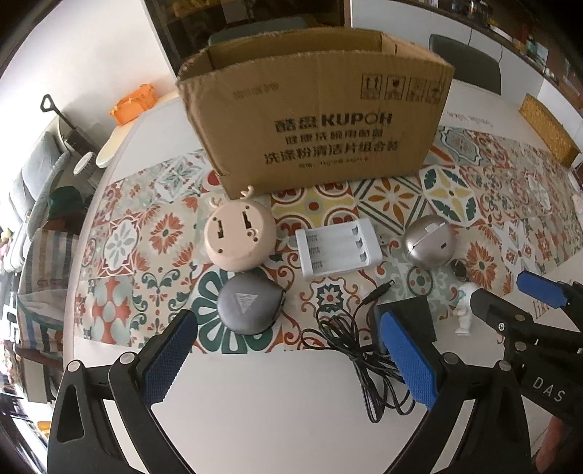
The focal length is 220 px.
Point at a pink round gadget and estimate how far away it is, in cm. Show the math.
Pixel: (239, 231)
Edges: (204, 243), (273, 219)
Size in the image = sqrt((273 - 204)^2 + (243 - 219)^2) = 73 px
Real size ≈ 6.8 cm
Distance from the camera = focal length * real size / size in the image = 220 * 6.8 / 73 = 20.5 cm
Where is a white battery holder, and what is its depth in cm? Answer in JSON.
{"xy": [343, 247], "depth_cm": 20.7}
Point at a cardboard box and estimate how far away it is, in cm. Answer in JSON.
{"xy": [314, 106], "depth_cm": 15.4}
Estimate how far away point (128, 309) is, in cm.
21.3
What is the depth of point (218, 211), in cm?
20.6
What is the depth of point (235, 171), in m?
0.207
